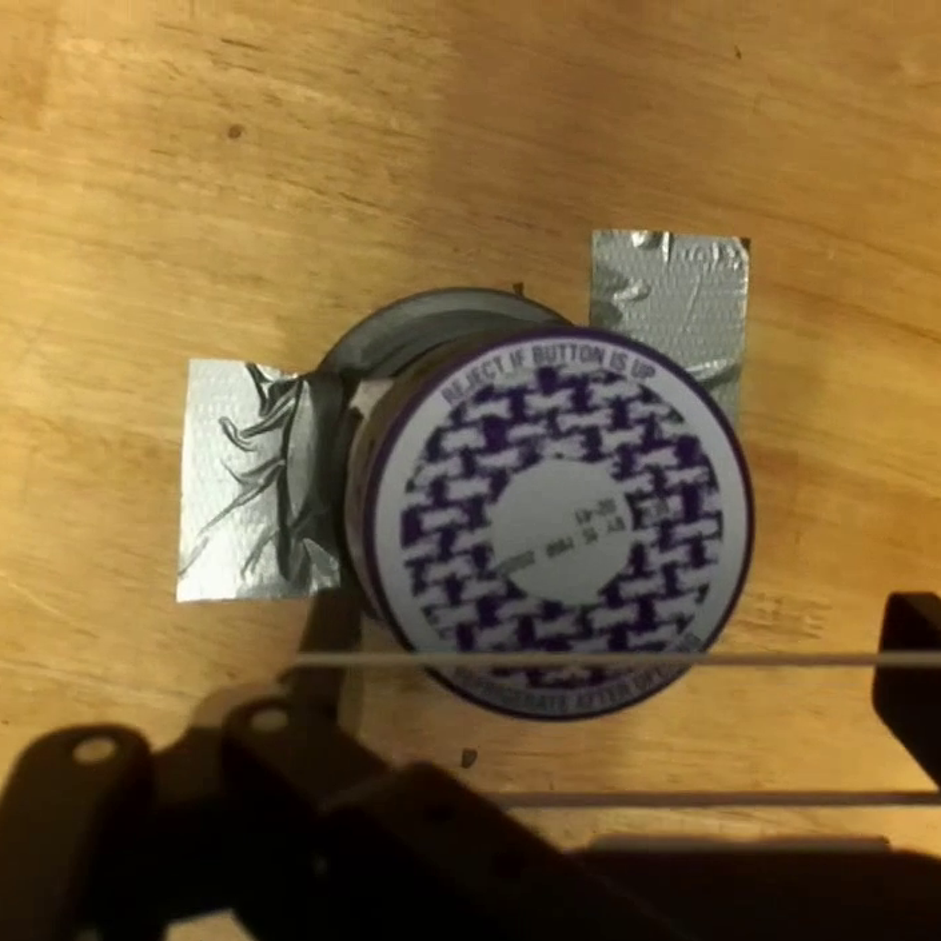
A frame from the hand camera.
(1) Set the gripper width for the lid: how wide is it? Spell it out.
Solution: six centimetres
